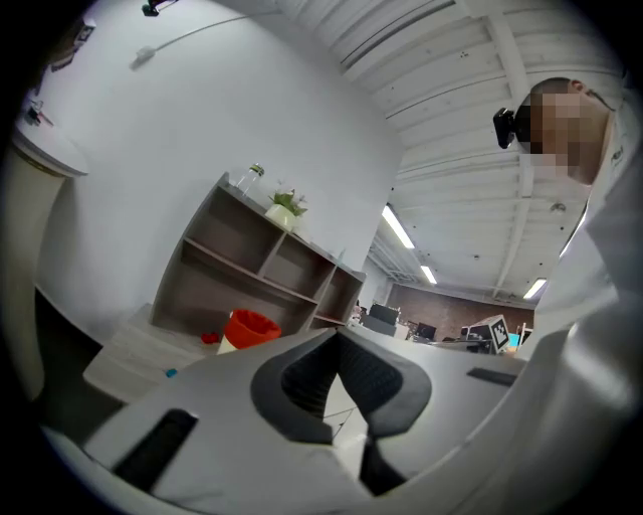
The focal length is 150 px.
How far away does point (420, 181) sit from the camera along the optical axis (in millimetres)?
1737

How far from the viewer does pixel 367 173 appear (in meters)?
1.07

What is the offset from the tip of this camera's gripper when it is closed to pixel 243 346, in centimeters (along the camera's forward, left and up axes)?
(27.5, 27.1, -23.1)

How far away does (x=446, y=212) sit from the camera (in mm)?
1958

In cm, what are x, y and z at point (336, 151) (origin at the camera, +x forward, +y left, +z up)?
(88.6, -4.3, 67.6)

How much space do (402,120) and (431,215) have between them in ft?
5.30

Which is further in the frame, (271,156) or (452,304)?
(452,304)

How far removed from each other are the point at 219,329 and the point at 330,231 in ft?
2.53

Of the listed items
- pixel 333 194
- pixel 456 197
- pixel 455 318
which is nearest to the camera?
pixel 333 194

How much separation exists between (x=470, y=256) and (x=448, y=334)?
2451 millimetres

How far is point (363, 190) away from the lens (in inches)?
41.58

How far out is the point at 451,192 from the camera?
159.7 cm

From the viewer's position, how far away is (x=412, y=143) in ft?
4.31

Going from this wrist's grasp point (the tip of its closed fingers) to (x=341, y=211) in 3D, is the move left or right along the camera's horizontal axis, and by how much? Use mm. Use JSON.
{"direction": "right", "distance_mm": 66}

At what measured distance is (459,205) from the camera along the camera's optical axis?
5.550 feet

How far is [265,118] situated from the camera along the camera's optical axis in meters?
0.60

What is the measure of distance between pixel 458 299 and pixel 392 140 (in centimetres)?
480.9

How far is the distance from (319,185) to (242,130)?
0.50 metres

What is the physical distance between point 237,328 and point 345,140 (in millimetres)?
1228

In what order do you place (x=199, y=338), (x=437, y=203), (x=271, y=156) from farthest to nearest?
(x=437, y=203), (x=271, y=156), (x=199, y=338)

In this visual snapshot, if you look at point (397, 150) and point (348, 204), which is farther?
point (397, 150)

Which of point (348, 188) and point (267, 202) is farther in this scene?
point (348, 188)

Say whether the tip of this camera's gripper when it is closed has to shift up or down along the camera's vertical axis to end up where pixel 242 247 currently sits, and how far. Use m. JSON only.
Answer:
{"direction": "up", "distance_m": 0.080}

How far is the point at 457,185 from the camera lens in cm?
145.1

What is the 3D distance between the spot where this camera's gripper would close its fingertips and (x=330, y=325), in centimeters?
90.4

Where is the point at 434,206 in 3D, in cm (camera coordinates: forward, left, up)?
(199.3, -160.6, 72.4)

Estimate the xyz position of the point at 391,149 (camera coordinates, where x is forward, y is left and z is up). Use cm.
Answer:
(126.0, -60.9, 103.3)
